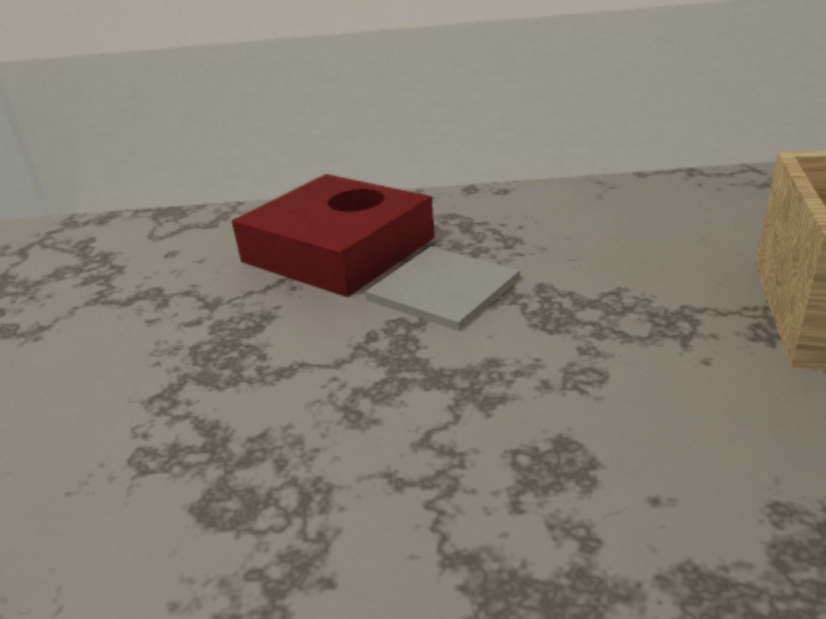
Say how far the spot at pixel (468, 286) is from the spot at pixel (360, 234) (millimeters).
71
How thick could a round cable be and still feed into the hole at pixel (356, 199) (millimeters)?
38
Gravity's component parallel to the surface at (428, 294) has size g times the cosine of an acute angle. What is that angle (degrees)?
90
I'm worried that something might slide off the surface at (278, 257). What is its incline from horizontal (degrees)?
90
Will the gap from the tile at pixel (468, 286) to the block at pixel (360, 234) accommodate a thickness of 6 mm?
yep
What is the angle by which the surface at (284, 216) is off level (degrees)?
0
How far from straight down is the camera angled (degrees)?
58
